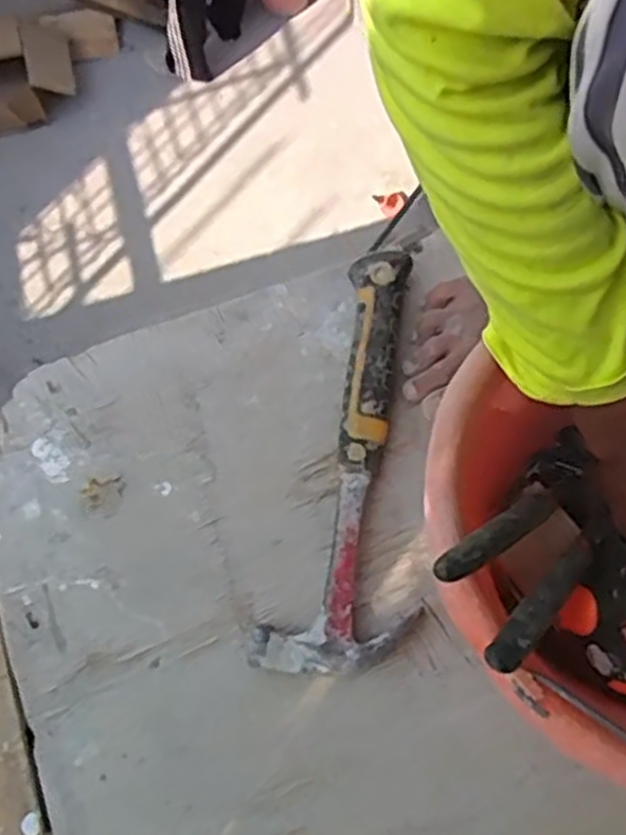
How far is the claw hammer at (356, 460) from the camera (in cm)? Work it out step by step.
Edge pixels: (405, 249), (290, 674)
True span across the line of sight ≈ 28.3 cm
Span in pixels = √((405 - 290)² + (674 - 249)²) = 440 px
Focal length ≈ 850 px
Distance = focal length · true span / span in pixels = 850 · 28.3 / 440 = 54.7 cm
